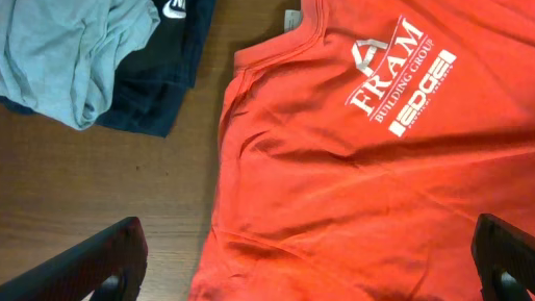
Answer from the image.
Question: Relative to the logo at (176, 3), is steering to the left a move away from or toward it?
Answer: toward

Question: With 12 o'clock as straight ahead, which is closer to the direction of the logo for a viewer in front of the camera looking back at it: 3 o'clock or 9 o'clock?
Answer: 3 o'clock

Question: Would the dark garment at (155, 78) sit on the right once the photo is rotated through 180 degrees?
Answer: yes

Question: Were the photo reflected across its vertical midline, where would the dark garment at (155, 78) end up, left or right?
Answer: right

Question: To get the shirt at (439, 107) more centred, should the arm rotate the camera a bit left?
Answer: no

